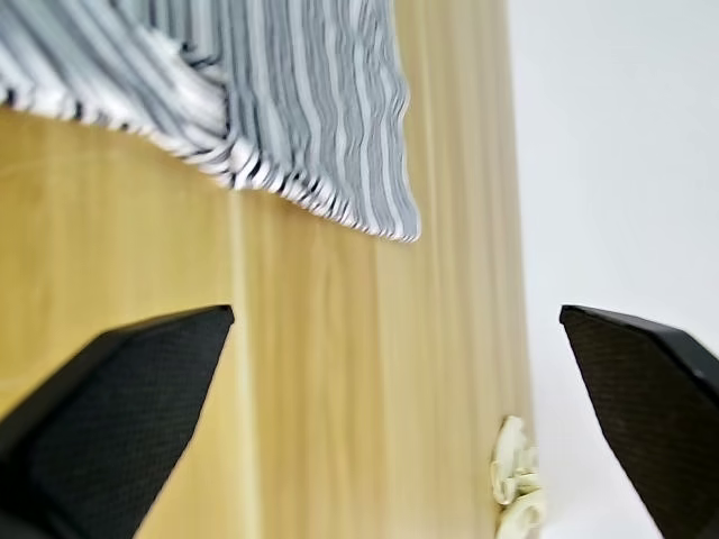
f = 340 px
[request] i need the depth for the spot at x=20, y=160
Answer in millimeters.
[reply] About 136 mm.
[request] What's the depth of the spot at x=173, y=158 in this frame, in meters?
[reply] Estimated at 0.186 m.
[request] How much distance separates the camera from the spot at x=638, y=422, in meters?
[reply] About 0.067 m from the camera.
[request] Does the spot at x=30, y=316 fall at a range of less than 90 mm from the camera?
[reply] Nope
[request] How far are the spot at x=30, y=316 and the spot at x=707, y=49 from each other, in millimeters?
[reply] About 873 mm apart.
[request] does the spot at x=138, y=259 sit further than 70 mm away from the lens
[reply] Yep
